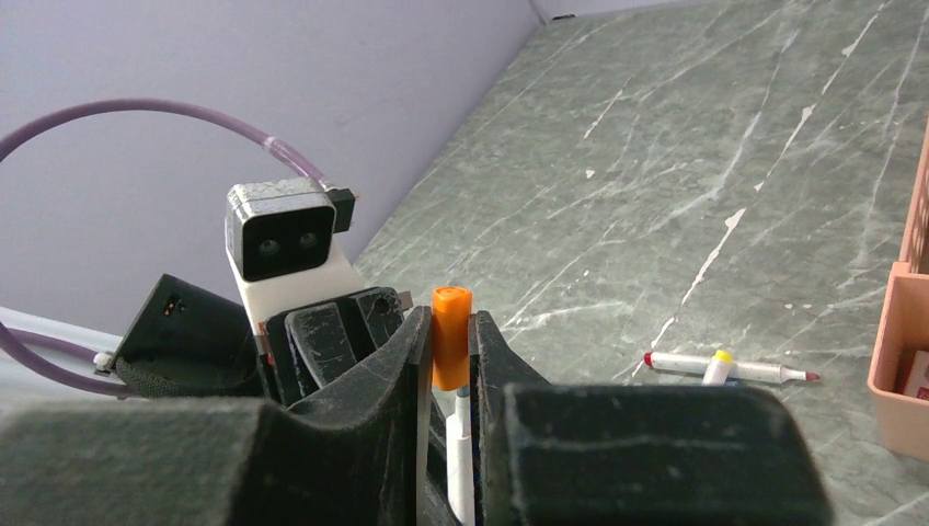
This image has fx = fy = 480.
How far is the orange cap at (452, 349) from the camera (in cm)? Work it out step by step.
True size ≈ 3.2 cm
Edges: (452, 286), (452, 390)
Apparent size = 390 - 286 = 104 px
Depth = focal length × true size / apparent size = 480 × 3.2 / 104 = 14.8 cm
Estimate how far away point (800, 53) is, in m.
0.45
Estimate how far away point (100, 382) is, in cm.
28.0
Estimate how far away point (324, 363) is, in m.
0.20
